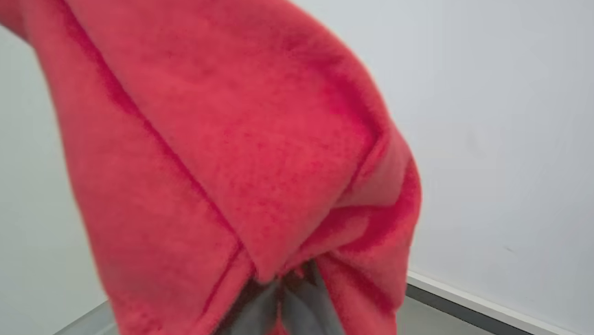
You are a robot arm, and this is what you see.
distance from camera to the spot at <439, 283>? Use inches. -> Roughly 26.7 in from the viewpoint.
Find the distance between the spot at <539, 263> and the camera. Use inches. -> About 20.8 in.
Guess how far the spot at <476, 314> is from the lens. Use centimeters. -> It's about 63.5 cm away.
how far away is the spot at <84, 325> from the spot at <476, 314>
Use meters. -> The distance is about 0.814 m.
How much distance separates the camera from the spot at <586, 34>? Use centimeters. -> The camera is 39.3 cm from the spot at <586, 34>.
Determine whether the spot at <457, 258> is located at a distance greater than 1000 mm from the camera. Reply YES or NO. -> NO
